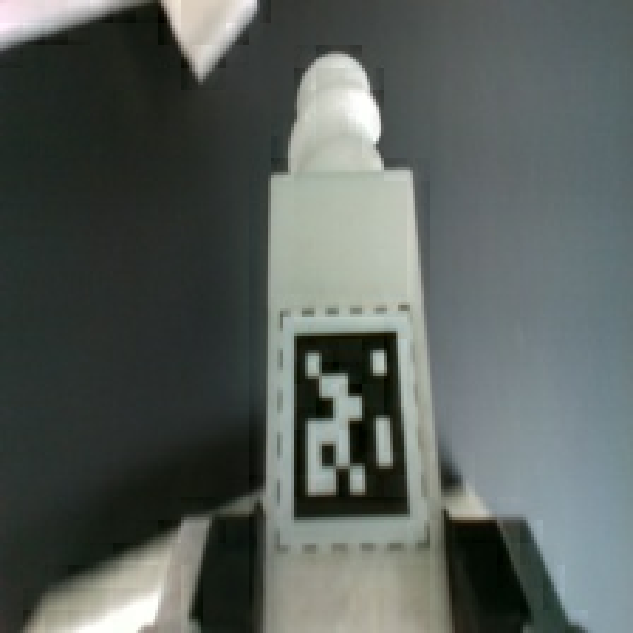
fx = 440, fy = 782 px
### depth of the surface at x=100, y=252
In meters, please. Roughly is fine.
0.19 m

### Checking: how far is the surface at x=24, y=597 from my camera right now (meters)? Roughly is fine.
0.19 m

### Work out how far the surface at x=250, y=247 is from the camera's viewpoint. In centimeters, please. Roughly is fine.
19 cm

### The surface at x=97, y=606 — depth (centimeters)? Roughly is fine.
18 cm

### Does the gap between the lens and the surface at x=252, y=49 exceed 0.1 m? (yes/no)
yes

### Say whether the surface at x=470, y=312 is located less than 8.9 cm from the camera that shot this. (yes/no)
no

